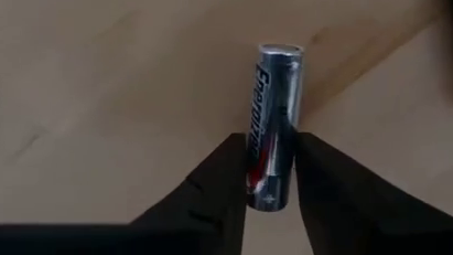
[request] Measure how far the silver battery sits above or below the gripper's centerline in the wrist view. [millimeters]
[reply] 9 millimeters up
